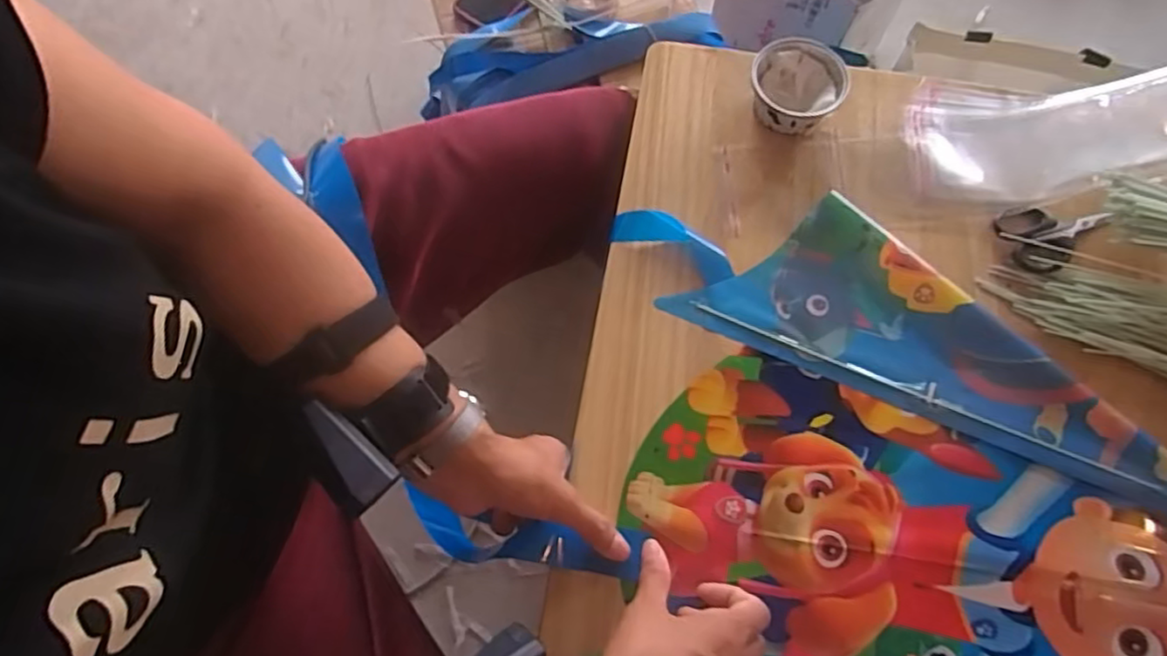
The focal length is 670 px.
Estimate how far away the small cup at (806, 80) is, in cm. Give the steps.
Opposite edges: (751, 86), (850, 86)
True size across the view ~ 9.0 cm
Apparent size = 850 - 751 = 99 px
Depth = focal length * true size / apparent size = 670 * 9.0 / 99 = 60.9 cm
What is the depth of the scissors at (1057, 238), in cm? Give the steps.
Opposite edges: (997, 216), (1107, 224)
True size across the view ~ 9.4 cm
Apparent size = sqrt((1107 - 997)**2 + (224 - 216)**2) = 110 px
Depth = focal length * true size / apparent size = 670 * 9.4 / 110 = 57.3 cm
